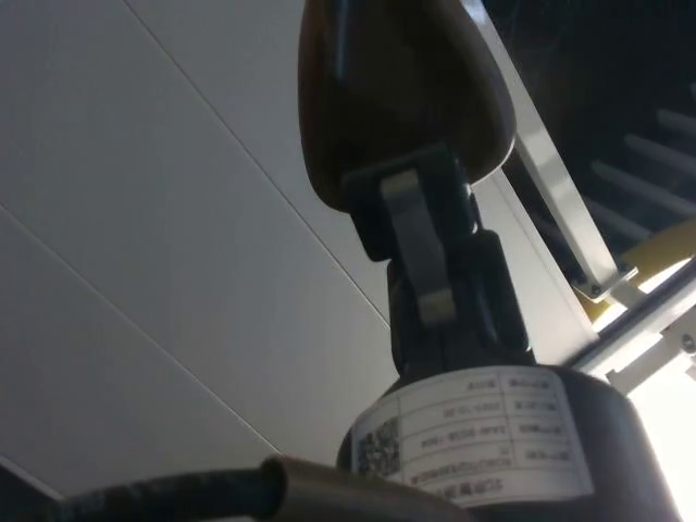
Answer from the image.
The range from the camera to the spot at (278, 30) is 3.8 ft.
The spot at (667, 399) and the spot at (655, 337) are 0.6 ft apart.
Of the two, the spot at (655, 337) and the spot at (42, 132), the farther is the spot at (655, 337).
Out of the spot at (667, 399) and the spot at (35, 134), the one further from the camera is the spot at (667, 399).
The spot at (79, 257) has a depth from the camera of 4.1 ft.
